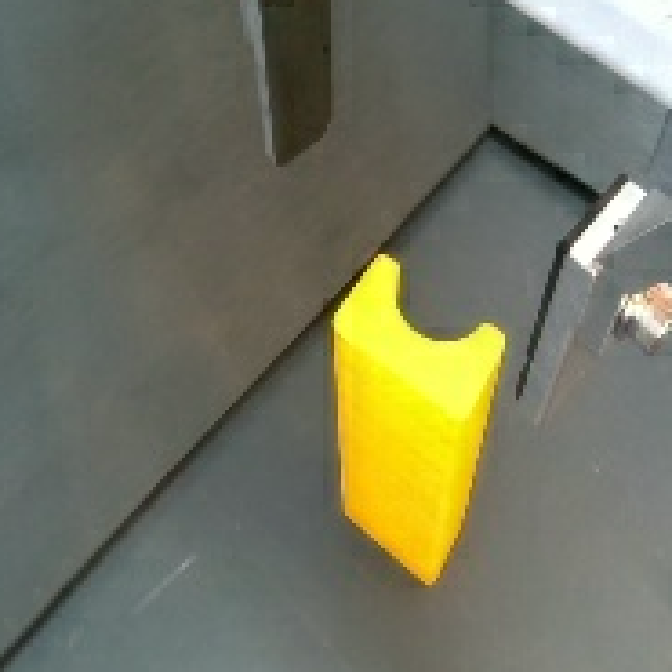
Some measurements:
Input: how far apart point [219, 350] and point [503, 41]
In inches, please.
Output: About 9 in, straight-line.
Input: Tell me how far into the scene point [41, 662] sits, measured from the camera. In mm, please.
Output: Maybe 231 mm.
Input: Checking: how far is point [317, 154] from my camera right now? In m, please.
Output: Point [317, 154] sits about 0.30 m away.
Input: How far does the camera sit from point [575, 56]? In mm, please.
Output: Maybe 342 mm.
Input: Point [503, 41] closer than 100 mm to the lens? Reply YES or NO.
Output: NO
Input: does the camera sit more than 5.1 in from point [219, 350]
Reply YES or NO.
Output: YES
